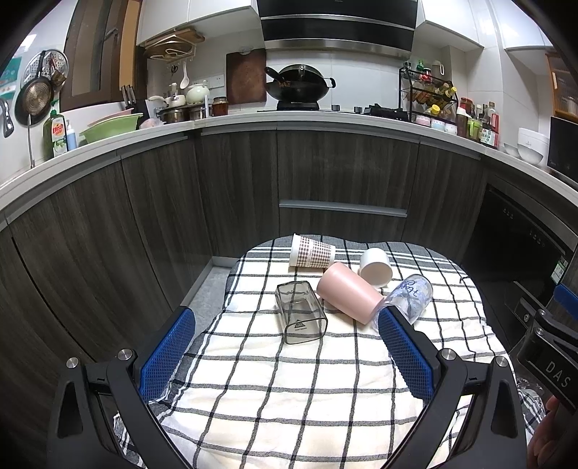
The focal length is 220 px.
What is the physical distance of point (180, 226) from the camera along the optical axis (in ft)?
2.85

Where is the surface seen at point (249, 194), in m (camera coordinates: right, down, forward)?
(-0.167, -0.228, 0.980)

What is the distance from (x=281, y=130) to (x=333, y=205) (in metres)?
0.39

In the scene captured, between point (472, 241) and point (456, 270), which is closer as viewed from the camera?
point (456, 270)

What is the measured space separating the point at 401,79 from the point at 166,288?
1.71 metres

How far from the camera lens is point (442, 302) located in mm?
377

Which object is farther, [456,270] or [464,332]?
[456,270]

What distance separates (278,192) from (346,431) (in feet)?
2.93

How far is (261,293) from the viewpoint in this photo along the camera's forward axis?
42.5 centimetres

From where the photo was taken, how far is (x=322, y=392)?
25.4 cm

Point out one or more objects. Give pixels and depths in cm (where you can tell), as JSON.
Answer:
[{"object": "checked cloth", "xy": [289, 379], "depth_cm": 27.4}, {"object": "white cup", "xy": [376, 268], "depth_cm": 40.7}, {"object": "wok", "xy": [296, 86], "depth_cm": 83.1}, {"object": "clear printed cup", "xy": [410, 295]}, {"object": "smoky square cup", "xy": [301, 312], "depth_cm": 32.1}, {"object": "checked paper cup", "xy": [311, 250], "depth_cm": 45.9}]

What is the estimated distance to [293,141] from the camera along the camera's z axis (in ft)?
2.70

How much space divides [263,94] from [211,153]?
2.103 feet

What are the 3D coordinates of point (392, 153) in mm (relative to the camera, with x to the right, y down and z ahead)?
(432, -376, 777)

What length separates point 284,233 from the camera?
3.471ft

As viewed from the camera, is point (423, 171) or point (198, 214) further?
point (198, 214)

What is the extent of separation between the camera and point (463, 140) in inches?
25.37

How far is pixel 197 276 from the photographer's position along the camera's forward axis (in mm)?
1046
